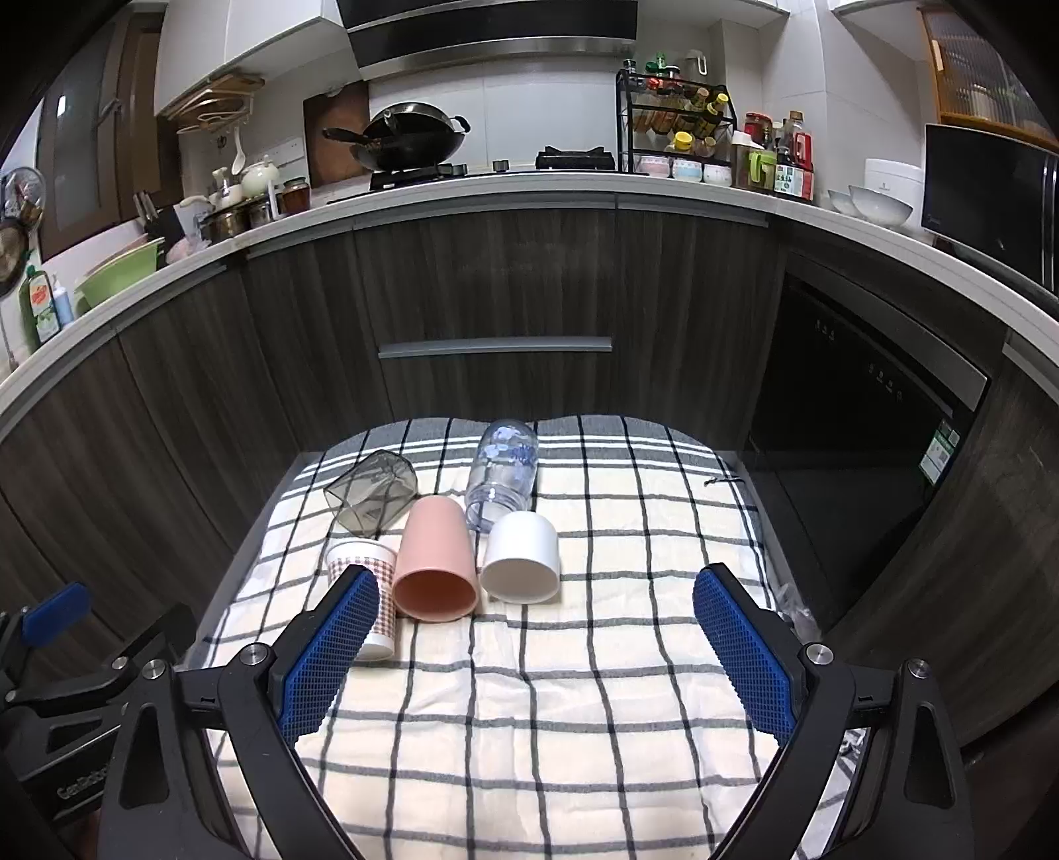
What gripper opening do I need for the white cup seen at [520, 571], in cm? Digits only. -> 6.1
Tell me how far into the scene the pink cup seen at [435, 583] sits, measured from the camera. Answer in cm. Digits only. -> 35.0
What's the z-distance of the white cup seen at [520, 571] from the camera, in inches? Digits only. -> 12.8
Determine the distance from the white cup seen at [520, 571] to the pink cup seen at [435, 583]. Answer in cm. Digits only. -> 8.4
